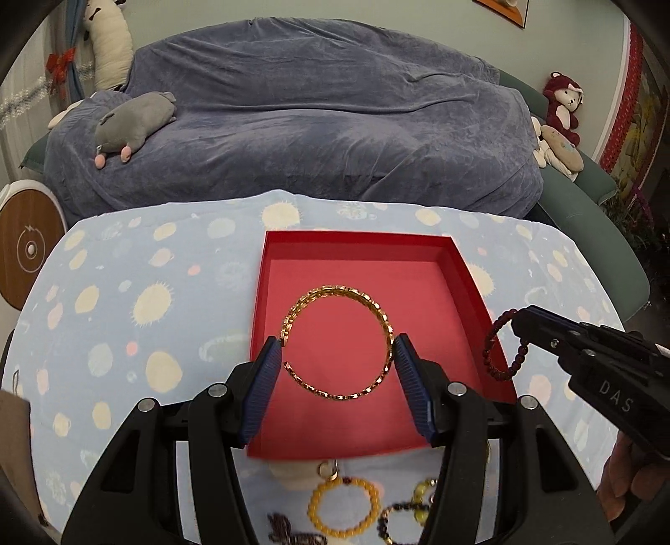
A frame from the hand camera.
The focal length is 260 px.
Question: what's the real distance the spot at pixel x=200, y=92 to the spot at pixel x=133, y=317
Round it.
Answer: Between the spot at pixel x=200, y=92 and the spot at pixel x=133, y=317, the distance is 46 inches.

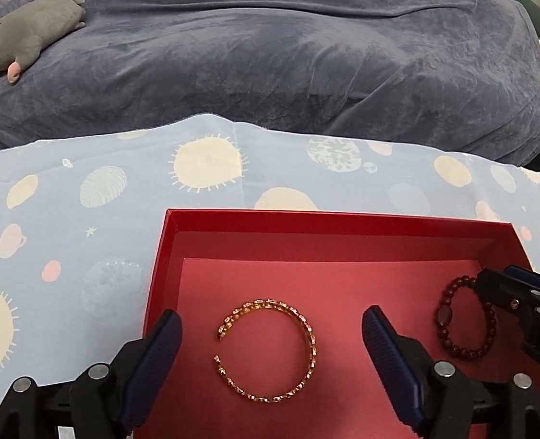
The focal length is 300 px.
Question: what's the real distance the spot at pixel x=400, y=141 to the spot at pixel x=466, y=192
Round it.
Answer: Between the spot at pixel x=400, y=141 and the spot at pixel x=466, y=192, the distance is 21 inches.

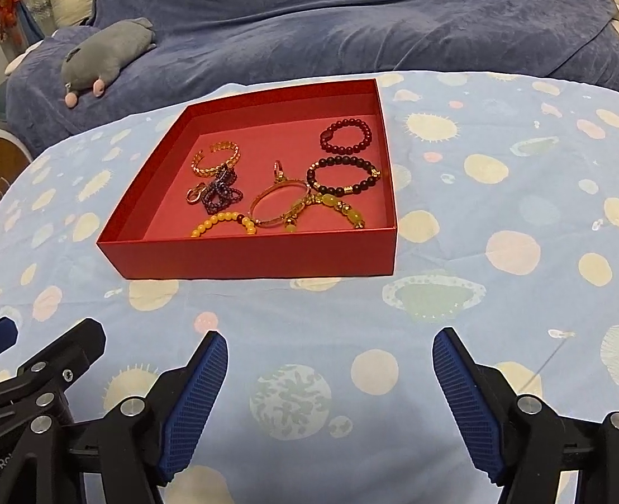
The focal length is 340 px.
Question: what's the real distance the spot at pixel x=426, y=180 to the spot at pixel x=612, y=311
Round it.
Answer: Between the spot at pixel x=426, y=180 and the spot at pixel x=612, y=311, the distance is 8 inches.

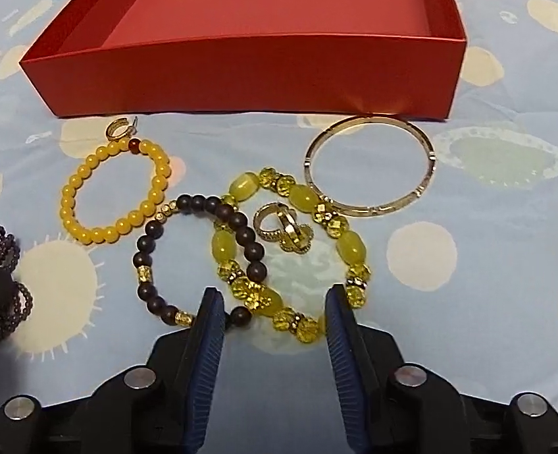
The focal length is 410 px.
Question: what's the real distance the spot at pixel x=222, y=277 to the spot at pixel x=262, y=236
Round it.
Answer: Between the spot at pixel x=222, y=277 and the spot at pixel x=262, y=236, the distance is 1 inch.

